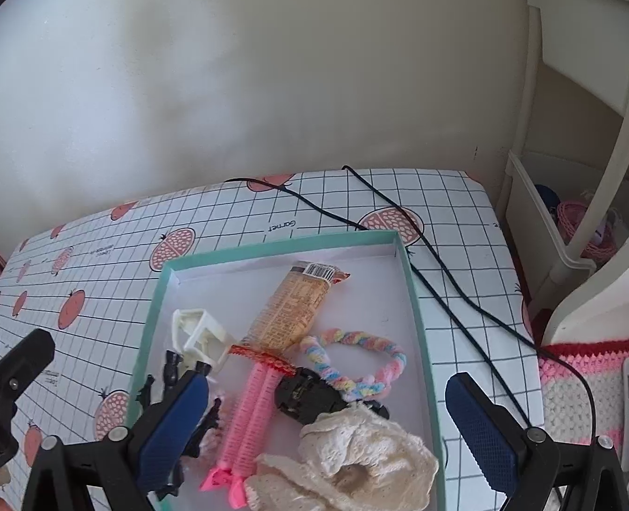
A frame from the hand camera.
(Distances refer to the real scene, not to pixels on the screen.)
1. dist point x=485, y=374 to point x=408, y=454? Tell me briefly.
Around 0.096 m, point to point.
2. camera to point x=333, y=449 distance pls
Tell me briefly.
Somewhere near 0.121 m.
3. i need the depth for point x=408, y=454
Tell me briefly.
Somewhere near 0.124 m.
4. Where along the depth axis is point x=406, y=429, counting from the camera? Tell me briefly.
0.160 m.
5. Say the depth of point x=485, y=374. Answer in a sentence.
That's 0.175 m.
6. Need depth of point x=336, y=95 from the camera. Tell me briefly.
Roughly 0.357 m.
